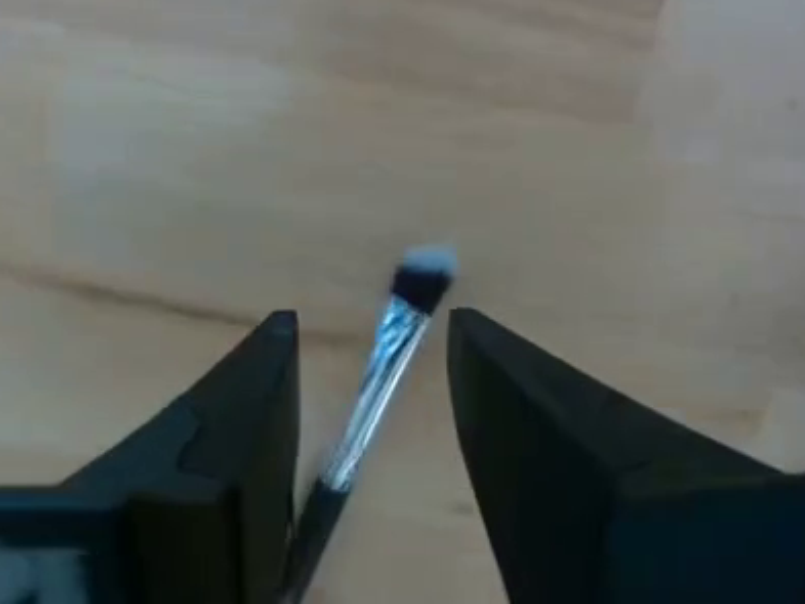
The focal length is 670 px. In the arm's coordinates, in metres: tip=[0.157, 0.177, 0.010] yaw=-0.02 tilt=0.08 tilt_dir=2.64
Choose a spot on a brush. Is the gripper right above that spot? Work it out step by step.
Brush: at (392, 359)
Going straight down, the gripper lands at: (384, 273)
Error right in the image ≈ 0.002 m
Error up in the image ≈ -0.019 m
Image right, in the arm's axes = (cos(yaw), sin(yaw)) = (cos(-0.02), sin(-0.02)) = (1.000, -0.020)
Image up, in the arm's axes = (-sin(yaw), cos(yaw)) = (0.020, 1.000)
Move = error right × image right + error up × image up = 0.002 × (1.000, -0.020) + (-0.019) × (0.020, 1.000) = (0.002, -0.019) m
New position = tip + move = (0.157, 0.177) + (0.002, -0.019) = (0.159, 0.158) m
Length of the move = √(0.002² + (-0.019)²) = 0.019 m
Lined up (within 0.02 m)? 0.019 < 0.02, so yes
